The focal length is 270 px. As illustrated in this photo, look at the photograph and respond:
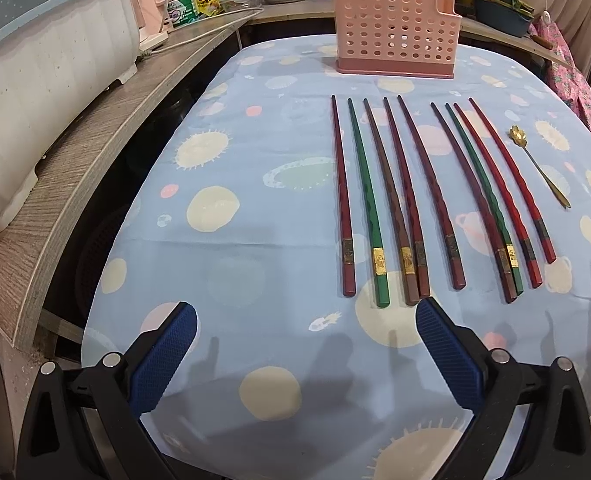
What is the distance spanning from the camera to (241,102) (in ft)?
1.006

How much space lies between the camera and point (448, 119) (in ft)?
0.794

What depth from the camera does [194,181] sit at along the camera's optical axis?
237 mm

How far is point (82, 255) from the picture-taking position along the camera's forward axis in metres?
0.425

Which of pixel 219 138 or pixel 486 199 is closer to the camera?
pixel 486 199

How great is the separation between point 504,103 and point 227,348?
1.427ft

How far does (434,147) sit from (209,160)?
0.726ft

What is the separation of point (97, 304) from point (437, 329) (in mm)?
240

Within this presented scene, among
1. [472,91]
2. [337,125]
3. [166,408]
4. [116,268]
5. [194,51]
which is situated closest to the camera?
[166,408]

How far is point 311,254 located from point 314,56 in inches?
14.50

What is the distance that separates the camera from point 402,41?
0.266 m

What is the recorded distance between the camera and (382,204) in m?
0.195

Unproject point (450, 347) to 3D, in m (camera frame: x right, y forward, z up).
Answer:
(0.054, 0.078, -0.039)

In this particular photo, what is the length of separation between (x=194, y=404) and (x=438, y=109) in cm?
35.4

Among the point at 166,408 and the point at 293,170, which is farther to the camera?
the point at 293,170

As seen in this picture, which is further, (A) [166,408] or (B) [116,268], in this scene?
(B) [116,268]

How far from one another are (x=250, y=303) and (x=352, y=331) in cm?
6.6

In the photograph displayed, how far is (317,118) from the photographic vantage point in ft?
0.866

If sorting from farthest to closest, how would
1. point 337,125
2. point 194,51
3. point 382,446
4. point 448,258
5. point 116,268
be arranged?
point 194,51 > point 337,125 > point 116,268 > point 448,258 > point 382,446

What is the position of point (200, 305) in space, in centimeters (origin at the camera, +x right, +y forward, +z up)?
(-6.4, 17.1, -4.5)

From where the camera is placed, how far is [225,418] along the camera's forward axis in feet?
0.420

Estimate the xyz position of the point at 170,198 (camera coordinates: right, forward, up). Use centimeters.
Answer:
(-11.7, 22.9, 3.7)

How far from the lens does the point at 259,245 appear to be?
19.1 centimetres
